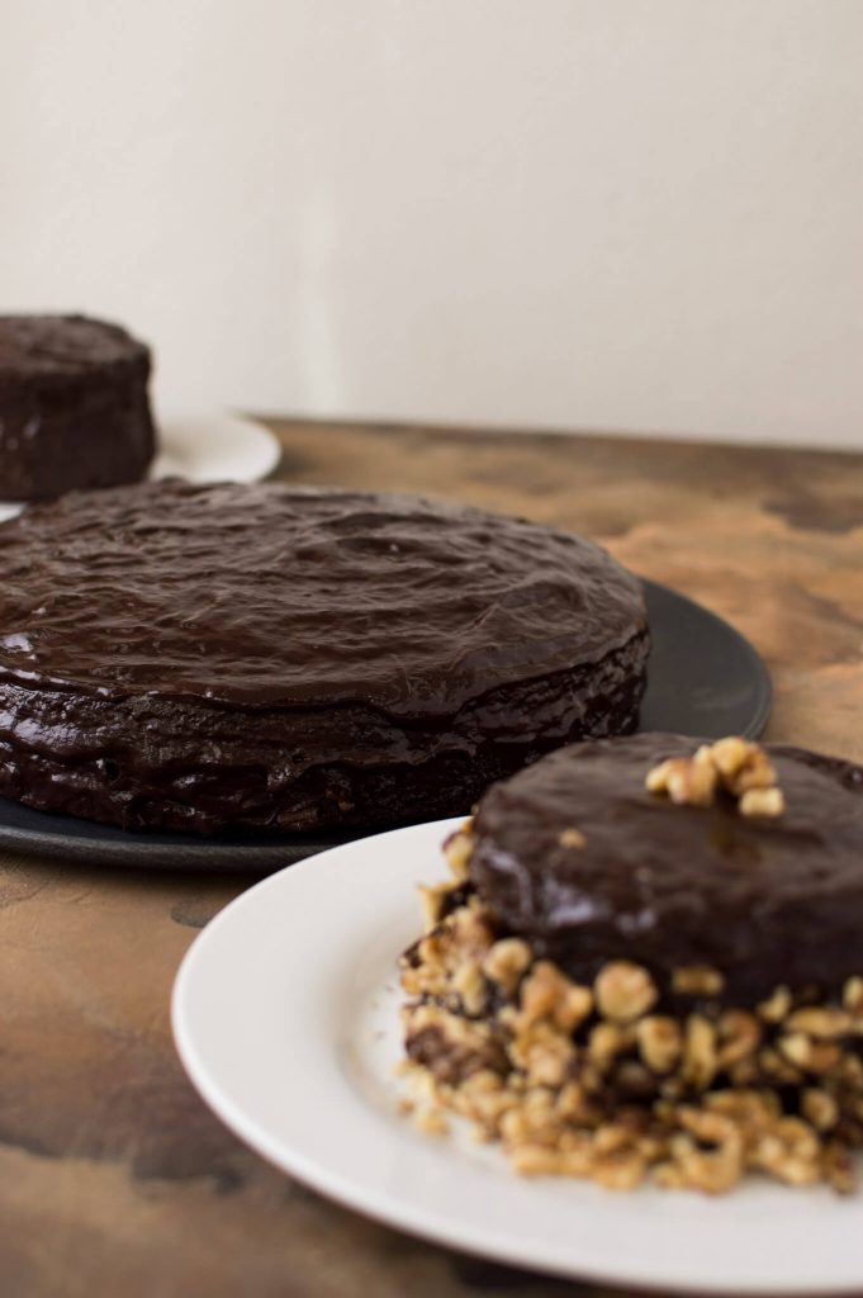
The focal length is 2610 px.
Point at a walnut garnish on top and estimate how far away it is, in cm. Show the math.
Location: (721, 773)
Edge pixels: (648, 771), (777, 782)
Apparent span = sqrt((777 - 648)^2 + (782 - 771)^2) = 129 px
Actual span ≈ 3.2 cm
Depth = focal length * actual span / apparent span = 2610 * 3.2 / 129 = 64.7 cm
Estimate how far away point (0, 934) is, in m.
0.755
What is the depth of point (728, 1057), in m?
0.601
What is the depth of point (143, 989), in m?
0.724
